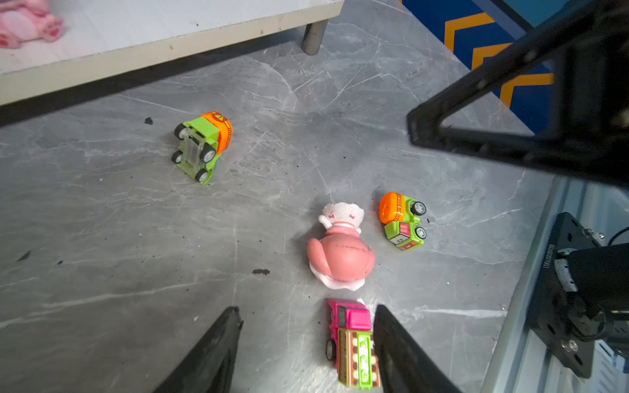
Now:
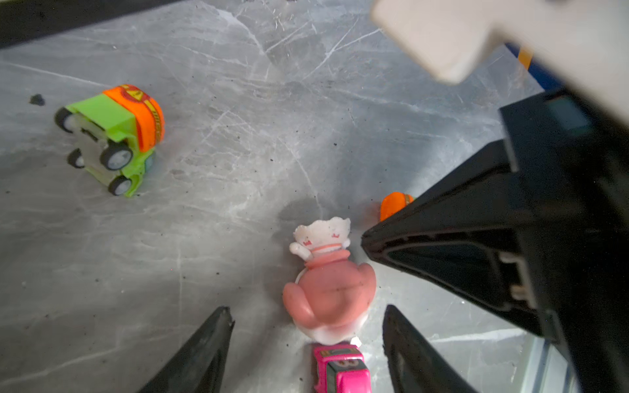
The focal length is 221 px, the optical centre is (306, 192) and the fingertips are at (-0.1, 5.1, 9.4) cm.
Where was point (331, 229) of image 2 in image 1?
[350, 210]
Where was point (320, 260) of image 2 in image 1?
[339, 230]
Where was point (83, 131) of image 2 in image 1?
[190, 138]
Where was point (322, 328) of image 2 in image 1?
[336, 281]
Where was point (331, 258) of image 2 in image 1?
[346, 231]
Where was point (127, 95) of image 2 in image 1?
[215, 117]
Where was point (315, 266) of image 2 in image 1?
[334, 233]
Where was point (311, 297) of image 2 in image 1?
[329, 256]
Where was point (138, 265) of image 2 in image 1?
[208, 230]
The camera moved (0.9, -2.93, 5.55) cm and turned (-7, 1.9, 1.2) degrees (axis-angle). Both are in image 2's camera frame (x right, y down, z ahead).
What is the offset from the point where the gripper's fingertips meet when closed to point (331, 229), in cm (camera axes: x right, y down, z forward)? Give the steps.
In image 1: (350, 210)
Lens distortion: small
Corrected for the turn = (350, 210) rotated by (7, -1.9, -1.2) degrees = (342, 182)
Parallax in y = 182 - 229 = -47 px
Pixels from centre = 182 - 192 = -10 px
Depth = (focal length * move down - pixels from centre * move ahead) / parallax = (221 * (-2.93) - (-10) * 5.55) / (-47) = (-647.53 - (-55.5)) / (-47) = -592.03 / (-47) = 12.6 cm
Right of the camera = (x - centre x) * depth / focal length = (331 - 306) * 12.6 / 221 = 1.4 cm
Down from the camera = (y - centre y) * depth / focal length = (229 - 192) * 12.6 / 221 = 2.1 cm
Offset = (right, down, depth) - fingertips = (1.4, 2.1, 12.6) - (-0.1, 5.1, 9.4) = (1.5, -3.0, 3.2) cm
Between the fingers? no
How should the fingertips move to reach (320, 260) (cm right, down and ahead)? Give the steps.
In image 1: (339, 230)
Lens distortion: small
Corrected for the turn = (339, 230) rotated by (7, -1.9, -1.2) degrees = (332, 202)
Parallax in y = 202 - 260 = -58 px
Pixels from centre = 202 - 192 = 10 px
Depth = (focal length * move down - pixels from centre * move ahead) / parallax = (221 * (-2.93) - 10 * 5.55) / (-58) = (-647.53 - 55.5) / (-58) = -703.03 / (-58) = 12.1 cm
Right of the camera: about 0.8 cm
Down from the camera: about 3.5 cm
Offset = (right, down, depth) - fingertips = (0.8, 3.5, 12.1) - (-0.1, 5.1, 9.4) = (0.9, -1.6, 2.7) cm
Between the fingers? no
